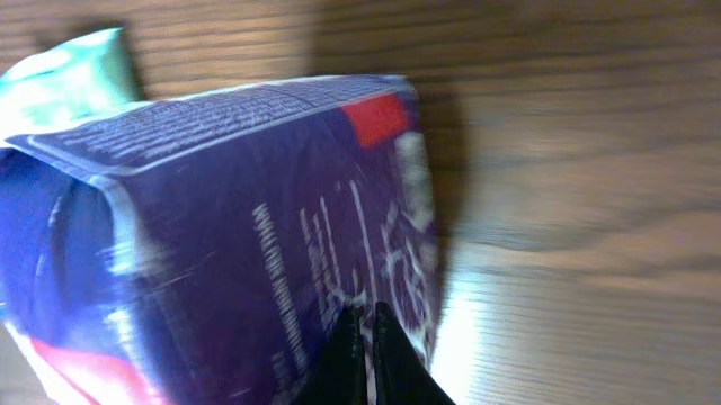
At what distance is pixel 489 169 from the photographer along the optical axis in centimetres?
14.5

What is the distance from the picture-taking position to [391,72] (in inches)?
5.65

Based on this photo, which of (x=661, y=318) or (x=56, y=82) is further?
(x=56, y=82)

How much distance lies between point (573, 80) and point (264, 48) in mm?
122

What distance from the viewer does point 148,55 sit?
0.175 m

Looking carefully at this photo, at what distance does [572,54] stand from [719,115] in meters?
0.050

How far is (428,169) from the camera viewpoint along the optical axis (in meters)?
0.153

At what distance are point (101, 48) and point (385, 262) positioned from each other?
0.166 metres

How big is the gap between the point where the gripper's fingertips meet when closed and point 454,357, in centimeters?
10.9

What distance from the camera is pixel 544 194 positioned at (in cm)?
14.2

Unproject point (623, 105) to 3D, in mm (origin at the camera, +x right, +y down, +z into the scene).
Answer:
(92, -33, 124)

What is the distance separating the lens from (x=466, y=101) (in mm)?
139

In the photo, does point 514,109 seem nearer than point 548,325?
Yes

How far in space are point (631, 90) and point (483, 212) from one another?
0.065 m

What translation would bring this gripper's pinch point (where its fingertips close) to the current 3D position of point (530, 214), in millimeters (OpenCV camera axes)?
(70, -29, 52)

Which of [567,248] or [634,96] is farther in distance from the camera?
[567,248]

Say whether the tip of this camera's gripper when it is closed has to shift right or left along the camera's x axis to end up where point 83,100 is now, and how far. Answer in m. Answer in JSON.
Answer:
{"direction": "left", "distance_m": 0.131}

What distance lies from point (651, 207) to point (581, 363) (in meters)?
0.077

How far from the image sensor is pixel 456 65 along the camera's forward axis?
0.136m

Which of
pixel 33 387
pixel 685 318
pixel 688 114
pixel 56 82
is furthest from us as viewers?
pixel 33 387

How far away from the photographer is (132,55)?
0.580ft

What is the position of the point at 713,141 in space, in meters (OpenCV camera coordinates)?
(0.119, -0.020, 0.121)

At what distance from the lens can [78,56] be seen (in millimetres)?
169

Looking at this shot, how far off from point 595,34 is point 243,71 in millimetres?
136

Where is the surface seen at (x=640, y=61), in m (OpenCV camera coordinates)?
(0.093, -0.046, 0.119)

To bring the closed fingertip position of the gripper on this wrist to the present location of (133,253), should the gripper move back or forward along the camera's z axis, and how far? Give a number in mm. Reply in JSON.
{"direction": "back", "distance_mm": 37}

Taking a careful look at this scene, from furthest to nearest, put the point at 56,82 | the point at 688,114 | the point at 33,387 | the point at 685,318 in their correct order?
the point at 33,387, the point at 56,82, the point at 685,318, the point at 688,114
